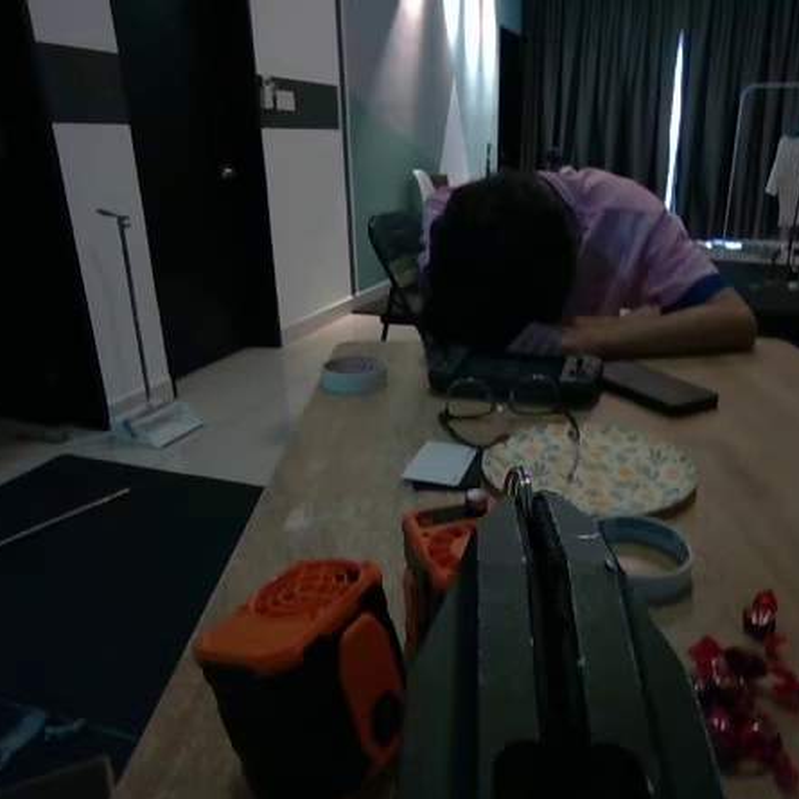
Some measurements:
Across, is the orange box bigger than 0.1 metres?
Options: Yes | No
No
